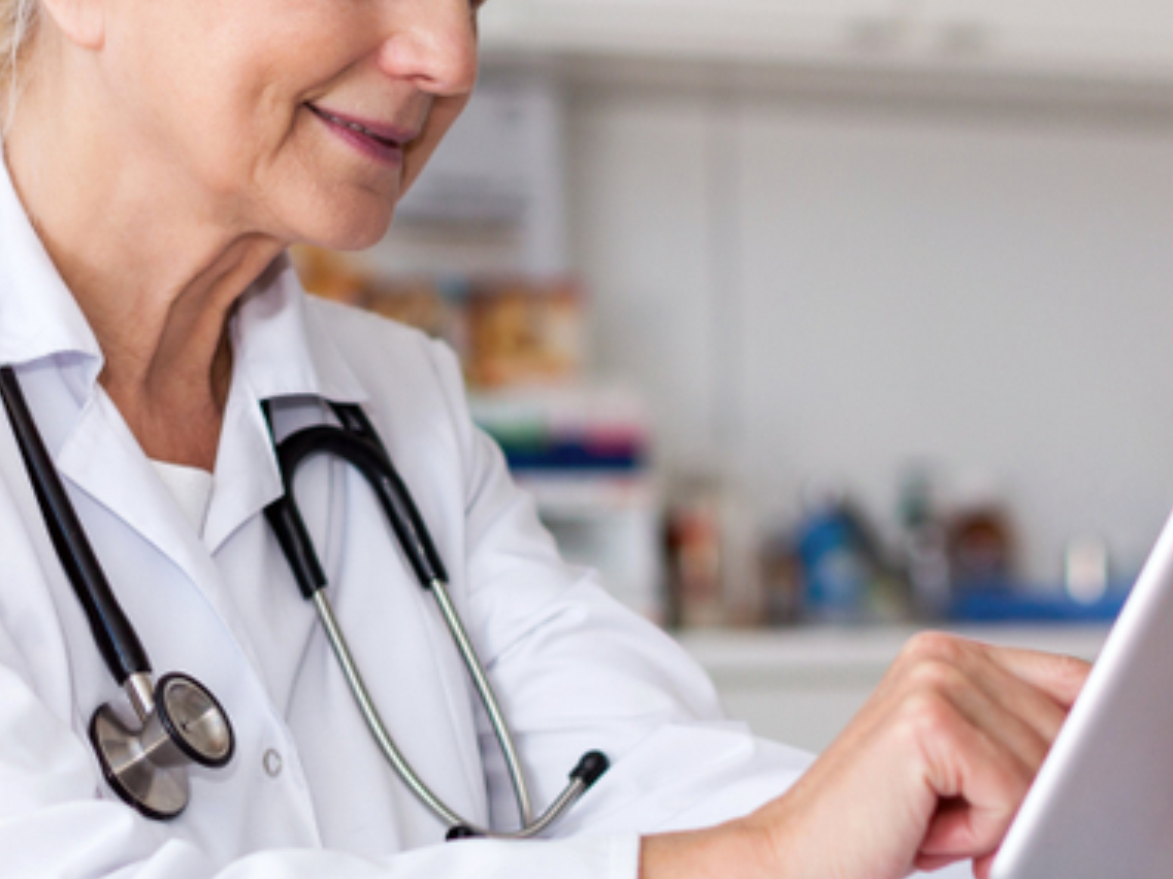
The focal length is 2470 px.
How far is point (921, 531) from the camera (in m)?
3.30
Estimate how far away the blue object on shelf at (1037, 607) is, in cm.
326.4
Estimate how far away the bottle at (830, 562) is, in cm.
321.7
